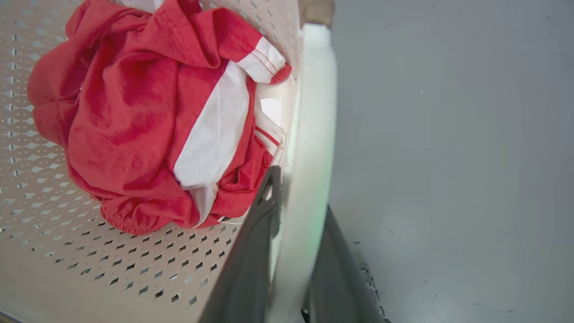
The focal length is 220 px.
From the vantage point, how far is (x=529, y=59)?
0.361m

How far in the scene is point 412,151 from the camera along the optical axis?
40.6 centimetres

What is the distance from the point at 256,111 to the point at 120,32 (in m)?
0.129

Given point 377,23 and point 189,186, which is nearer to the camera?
point 189,186

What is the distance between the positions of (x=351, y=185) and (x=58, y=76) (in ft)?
1.395

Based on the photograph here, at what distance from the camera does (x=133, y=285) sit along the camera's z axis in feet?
0.521

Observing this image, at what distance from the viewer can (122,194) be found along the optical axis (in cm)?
17.1

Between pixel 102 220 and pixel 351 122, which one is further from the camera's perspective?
pixel 351 122

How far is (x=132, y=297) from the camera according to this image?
152 mm

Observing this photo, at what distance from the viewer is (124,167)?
168mm

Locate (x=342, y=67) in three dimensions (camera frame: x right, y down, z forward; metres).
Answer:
(0.108, -0.172, 0.416)

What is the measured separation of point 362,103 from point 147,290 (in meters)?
0.412

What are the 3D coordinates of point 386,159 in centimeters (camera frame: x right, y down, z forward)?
(19.0, 0.0, 41.5)

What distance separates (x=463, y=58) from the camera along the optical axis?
37.8 cm

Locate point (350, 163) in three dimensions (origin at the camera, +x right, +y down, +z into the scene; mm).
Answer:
(128, 8, 433)

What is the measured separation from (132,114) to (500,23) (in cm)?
56.1

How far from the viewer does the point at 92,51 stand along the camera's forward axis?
0.606ft

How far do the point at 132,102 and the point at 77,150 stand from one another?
67 mm

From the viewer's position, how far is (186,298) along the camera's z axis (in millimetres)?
157

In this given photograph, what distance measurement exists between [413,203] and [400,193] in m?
0.028

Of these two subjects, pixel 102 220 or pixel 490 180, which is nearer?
pixel 102 220
